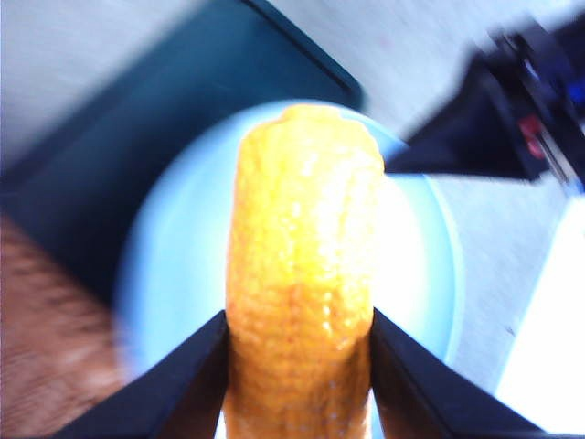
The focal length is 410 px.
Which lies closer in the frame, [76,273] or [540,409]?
[76,273]

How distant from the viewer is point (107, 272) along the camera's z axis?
10.81 inches

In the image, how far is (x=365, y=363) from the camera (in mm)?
102

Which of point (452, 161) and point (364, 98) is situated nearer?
point (452, 161)

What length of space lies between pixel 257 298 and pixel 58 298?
0.163 metres

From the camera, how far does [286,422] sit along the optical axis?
9.4 centimetres

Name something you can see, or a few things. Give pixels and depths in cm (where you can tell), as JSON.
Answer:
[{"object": "corn", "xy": [306, 275], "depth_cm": 9.2}, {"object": "plate", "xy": [175, 275]}]

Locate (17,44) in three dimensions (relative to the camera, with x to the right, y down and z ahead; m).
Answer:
(-0.204, -0.128, 0.301)

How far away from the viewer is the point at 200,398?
92mm

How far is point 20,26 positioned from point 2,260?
7.81 inches

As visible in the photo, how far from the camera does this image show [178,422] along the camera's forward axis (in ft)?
0.264

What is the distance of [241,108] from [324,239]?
26.8 cm

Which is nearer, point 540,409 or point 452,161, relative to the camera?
point 452,161

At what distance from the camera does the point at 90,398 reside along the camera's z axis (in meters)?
0.244

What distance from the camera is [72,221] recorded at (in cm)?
27.7

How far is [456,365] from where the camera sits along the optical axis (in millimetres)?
345

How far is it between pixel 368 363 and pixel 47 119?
11.42 inches

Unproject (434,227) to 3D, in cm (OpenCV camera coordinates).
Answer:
(11.7, 0.6, 35.9)
